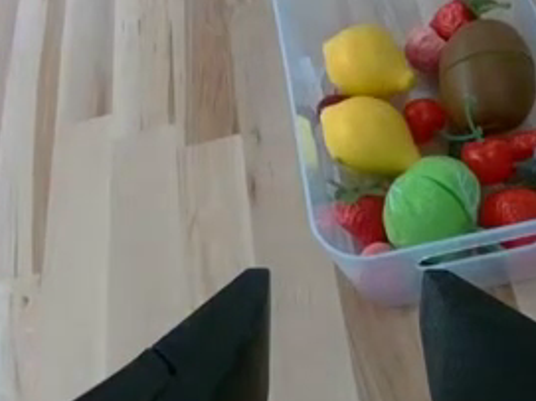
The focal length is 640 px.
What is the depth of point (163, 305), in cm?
36.0
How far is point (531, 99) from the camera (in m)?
0.34
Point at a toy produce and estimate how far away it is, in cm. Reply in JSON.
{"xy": [513, 206], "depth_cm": 30.3}
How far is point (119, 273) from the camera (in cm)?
37.7
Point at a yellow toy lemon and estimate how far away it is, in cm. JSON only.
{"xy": [366, 68], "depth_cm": 36.1}
